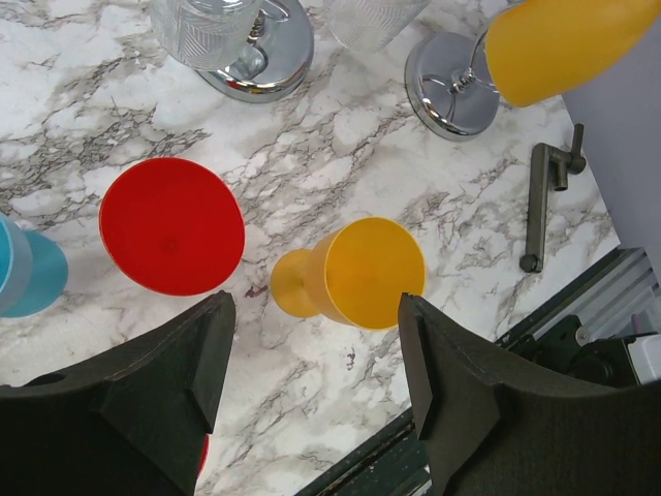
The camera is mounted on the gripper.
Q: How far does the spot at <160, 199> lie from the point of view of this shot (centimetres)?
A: 25.1 cm.
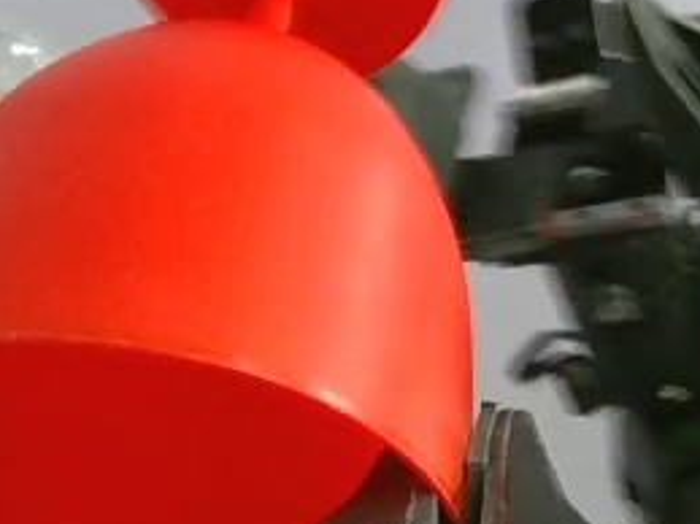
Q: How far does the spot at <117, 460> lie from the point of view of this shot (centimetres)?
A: 10.9 cm.
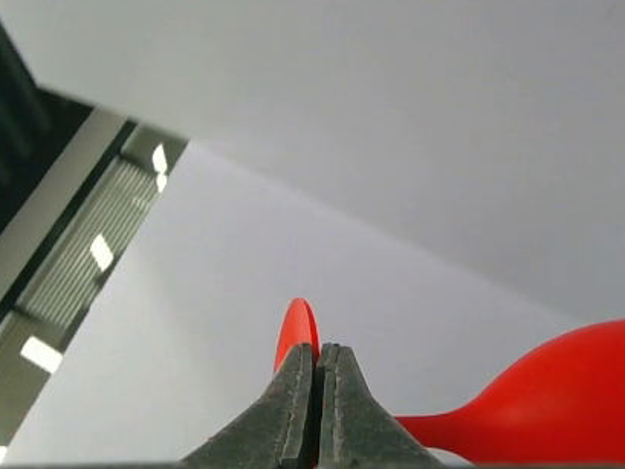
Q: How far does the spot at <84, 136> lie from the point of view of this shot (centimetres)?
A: 286.6 cm.
